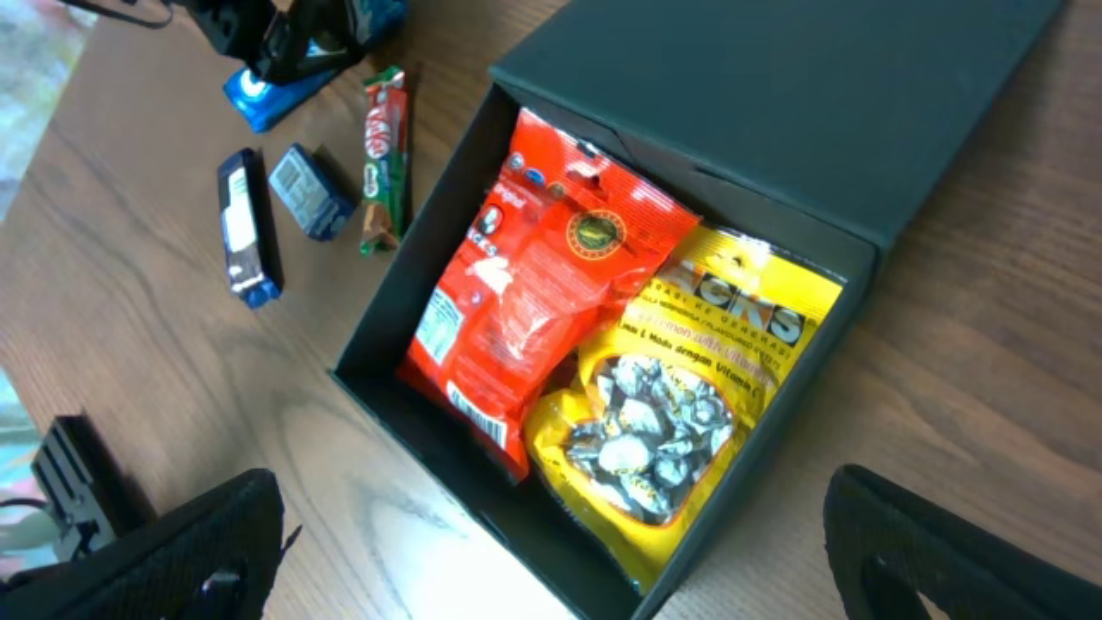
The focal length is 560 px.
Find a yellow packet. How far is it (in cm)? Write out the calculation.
Position in the image: (637, 436)
Opposite edges: (578, 519), (758, 242)
Size in pixels = √((758 − 578)² + (519 − 242)²) = 330 px
Actual size ≈ 15.6 cm
Distance from the camera = focal length × actual size ÷ size in pixels = 560 × 15.6 ÷ 330 = 26.5 cm
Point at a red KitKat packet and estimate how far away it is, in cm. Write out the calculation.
Position in the image: (575, 231)
Opposite edges: (449, 401), (613, 161)
Size in pixels = √((613 − 449)² + (401 − 161)²) = 291 px
Actual size ≈ 14.9 cm
Distance from the camera = focal length × actual size ÷ size in pixels = 560 × 14.9 ÷ 291 = 28.7 cm
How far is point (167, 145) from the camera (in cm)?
55.9
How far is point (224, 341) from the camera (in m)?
0.469
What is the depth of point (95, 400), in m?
0.545
